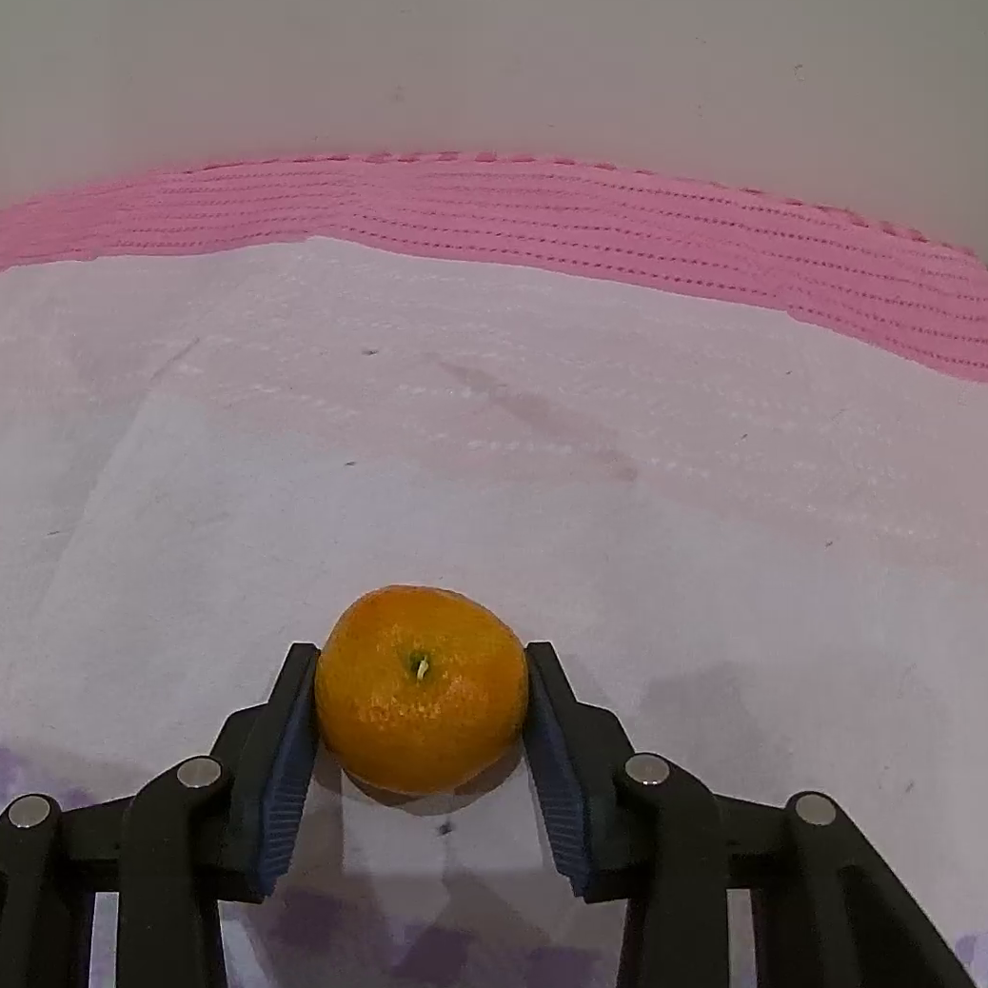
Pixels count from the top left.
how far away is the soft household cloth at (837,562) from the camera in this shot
138 mm.
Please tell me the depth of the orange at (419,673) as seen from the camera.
96 mm.
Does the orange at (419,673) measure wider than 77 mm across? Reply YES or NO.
NO.
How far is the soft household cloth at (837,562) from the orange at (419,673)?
128 mm.
